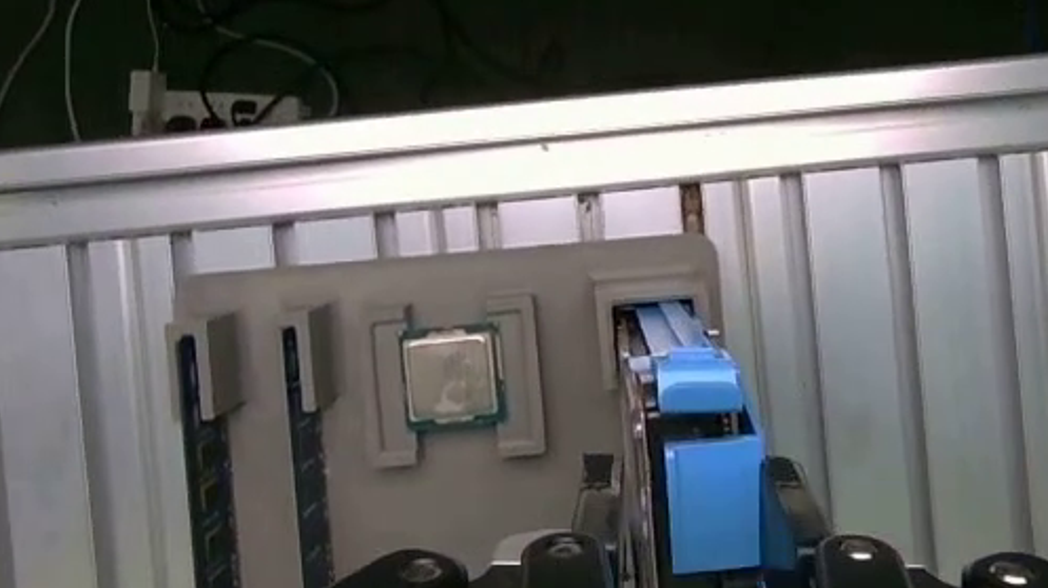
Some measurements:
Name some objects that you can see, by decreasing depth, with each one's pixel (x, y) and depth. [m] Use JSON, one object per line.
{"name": "white power strip", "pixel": [154, 110], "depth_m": 1.131}
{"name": "square CPU chip", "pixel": [450, 376], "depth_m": 0.305}

